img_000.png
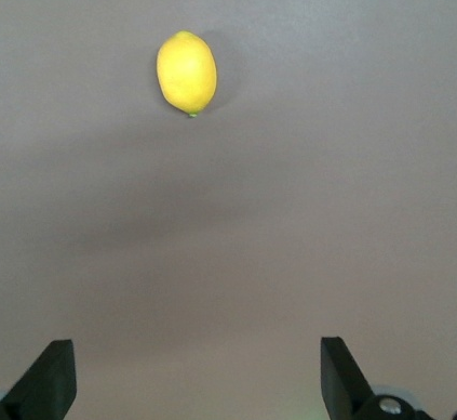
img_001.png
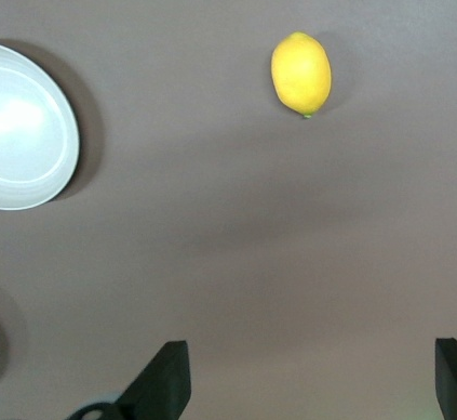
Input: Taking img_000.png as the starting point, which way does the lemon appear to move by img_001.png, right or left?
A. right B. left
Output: A
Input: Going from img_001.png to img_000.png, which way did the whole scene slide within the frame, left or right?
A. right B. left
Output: B
